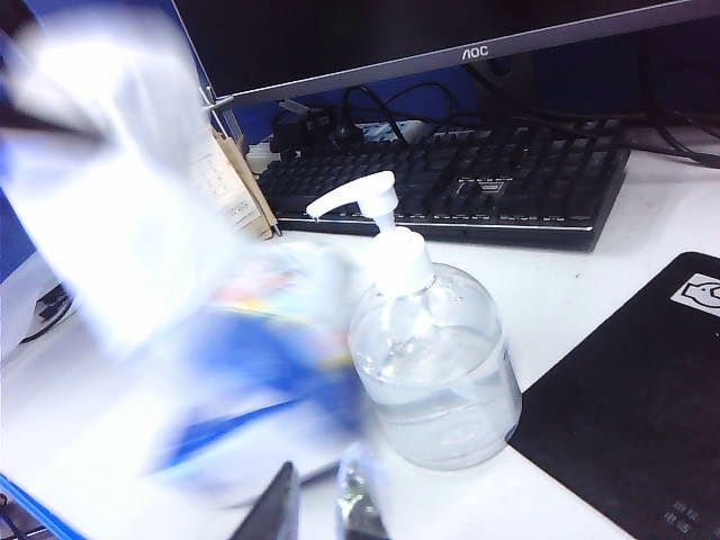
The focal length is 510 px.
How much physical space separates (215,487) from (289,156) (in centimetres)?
47.2

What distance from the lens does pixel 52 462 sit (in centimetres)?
38.5

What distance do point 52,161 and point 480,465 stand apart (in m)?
0.27

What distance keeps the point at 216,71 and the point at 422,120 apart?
258 mm

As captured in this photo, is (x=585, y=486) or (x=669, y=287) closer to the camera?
(x=585, y=486)

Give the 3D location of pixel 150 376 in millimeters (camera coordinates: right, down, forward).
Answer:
(-184, 92, 438)

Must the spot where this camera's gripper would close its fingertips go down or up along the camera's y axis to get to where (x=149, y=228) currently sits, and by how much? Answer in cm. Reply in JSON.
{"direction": "up", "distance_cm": 5.7}

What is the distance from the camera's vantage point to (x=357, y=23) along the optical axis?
1.566 ft

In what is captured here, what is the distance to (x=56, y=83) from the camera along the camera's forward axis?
0.25 metres

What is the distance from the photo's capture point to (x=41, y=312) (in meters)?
0.58

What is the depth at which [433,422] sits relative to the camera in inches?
10.57

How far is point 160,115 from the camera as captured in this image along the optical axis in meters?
0.28

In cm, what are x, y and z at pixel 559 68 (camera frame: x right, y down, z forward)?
(20.2, -20.9, 53.7)

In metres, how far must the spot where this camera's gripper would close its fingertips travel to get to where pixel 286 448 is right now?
0.20

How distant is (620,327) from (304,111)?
489 mm

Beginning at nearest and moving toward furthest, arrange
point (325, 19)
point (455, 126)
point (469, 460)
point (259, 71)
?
point (469, 460), point (325, 19), point (259, 71), point (455, 126)

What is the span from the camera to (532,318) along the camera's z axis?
0.36 metres

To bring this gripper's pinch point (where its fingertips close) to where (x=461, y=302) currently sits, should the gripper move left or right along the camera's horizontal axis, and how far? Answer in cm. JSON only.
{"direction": "right", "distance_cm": 5.6}

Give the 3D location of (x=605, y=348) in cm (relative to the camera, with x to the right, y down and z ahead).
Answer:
(14.9, 5.0, 32.0)

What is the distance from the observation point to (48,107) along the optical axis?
24.9cm

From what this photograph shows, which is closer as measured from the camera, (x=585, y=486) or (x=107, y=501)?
(x=585, y=486)

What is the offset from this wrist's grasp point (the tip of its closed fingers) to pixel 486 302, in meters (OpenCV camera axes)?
(0.071, -0.020, 0.168)

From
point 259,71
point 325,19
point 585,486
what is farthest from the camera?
point 259,71

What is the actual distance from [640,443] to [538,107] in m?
0.34

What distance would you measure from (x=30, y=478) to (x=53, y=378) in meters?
0.12

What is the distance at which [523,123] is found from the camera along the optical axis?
505mm

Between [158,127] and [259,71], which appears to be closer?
[158,127]
